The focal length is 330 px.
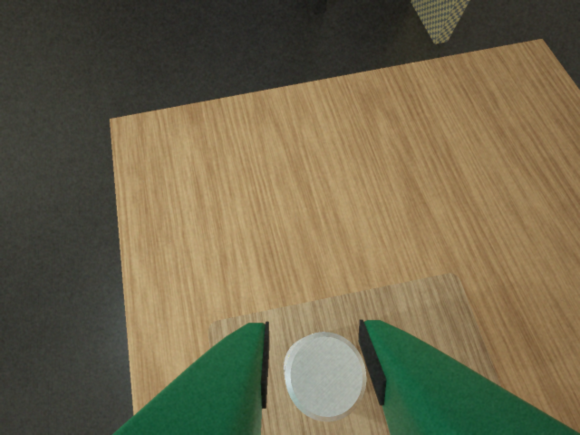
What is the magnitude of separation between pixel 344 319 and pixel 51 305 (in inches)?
41.96

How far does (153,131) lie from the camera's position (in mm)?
490

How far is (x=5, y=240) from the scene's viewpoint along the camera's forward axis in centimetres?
112.9

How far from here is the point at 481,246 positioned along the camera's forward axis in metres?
0.439

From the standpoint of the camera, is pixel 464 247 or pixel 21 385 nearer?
pixel 464 247

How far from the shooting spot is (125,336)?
1.028 m

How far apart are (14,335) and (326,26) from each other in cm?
169.5

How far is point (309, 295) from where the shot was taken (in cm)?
40.9

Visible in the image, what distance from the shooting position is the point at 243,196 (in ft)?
1.495

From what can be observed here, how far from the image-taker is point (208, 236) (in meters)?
0.433

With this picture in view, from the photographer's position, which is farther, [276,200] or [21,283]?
[21,283]

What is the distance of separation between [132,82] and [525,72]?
138.6 cm

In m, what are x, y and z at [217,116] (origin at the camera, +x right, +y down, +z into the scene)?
(-0.109, -0.153, 0.503)

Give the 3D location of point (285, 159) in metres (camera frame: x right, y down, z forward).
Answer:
(-0.006, -0.084, 0.479)

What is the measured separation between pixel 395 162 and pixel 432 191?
0.217 ft

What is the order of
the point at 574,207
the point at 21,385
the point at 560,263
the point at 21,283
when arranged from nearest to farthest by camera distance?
the point at 560,263 → the point at 574,207 → the point at 21,385 → the point at 21,283

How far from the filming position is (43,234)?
1.141 metres

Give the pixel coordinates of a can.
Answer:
[324,376]
